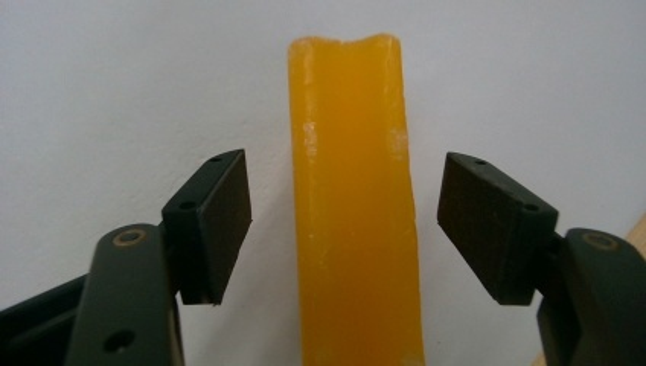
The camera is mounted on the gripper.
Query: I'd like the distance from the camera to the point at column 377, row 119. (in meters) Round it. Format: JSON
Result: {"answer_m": 0.09}
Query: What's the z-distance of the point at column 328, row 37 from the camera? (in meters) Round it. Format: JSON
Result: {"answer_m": 0.15}
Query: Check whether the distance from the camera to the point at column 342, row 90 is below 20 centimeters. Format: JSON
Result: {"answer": true}
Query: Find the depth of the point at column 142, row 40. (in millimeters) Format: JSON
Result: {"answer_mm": 151}
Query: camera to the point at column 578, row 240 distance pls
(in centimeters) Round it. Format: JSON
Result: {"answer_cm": 7}
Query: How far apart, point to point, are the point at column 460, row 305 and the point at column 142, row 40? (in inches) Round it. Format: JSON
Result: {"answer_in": 7}
